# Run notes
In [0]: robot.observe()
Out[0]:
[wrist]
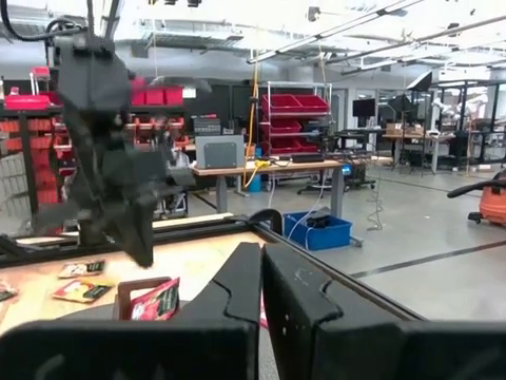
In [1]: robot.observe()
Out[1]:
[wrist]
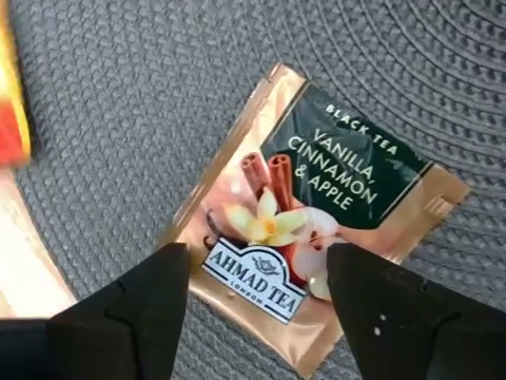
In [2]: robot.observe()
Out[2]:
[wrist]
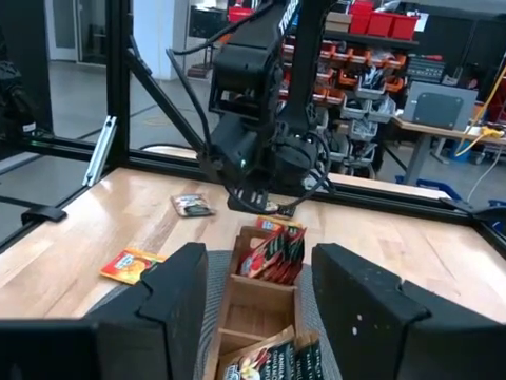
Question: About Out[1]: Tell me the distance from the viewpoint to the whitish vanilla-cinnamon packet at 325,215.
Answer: 0.11m

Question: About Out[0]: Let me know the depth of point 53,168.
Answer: 2.15m

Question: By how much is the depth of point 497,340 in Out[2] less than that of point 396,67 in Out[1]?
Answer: 0.07m

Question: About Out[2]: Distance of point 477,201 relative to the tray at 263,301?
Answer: 3.11m

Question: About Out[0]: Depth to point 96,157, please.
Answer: 0.35m

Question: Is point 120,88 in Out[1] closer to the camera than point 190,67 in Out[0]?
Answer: Yes

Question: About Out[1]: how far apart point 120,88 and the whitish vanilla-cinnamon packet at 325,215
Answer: 0.09m

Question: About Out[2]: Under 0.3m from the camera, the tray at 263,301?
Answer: No

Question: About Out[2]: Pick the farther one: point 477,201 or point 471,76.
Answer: Point 471,76

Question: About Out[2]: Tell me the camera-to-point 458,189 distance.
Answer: 3.10m

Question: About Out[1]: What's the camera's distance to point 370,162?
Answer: 0.10m

